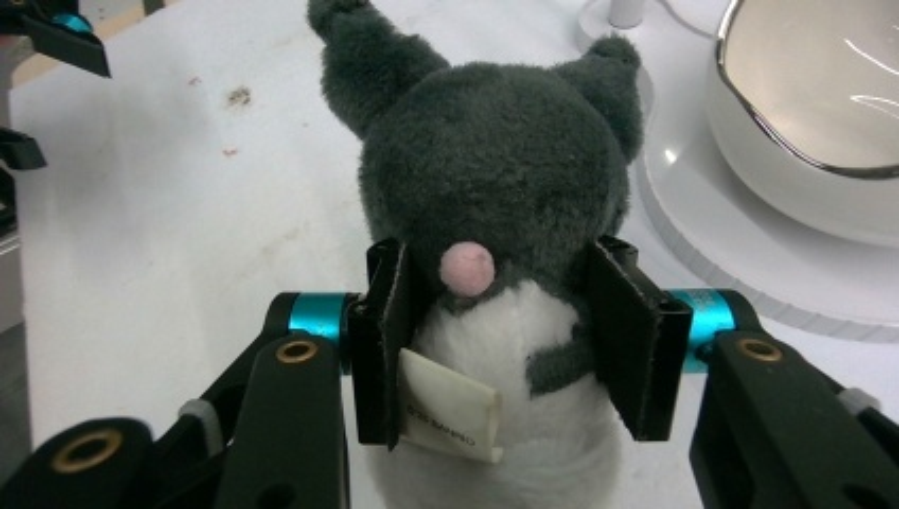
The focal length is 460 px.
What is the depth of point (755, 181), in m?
0.181
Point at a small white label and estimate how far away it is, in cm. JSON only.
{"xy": [450, 418], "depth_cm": 7.6}
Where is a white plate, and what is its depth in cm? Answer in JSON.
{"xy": [743, 259], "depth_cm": 19.7}
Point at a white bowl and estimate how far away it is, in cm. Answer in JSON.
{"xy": [817, 96], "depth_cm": 22.2}
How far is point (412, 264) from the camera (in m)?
0.092
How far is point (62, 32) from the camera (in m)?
0.263
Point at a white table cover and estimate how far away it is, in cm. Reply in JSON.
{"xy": [160, 213], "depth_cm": 28.9}
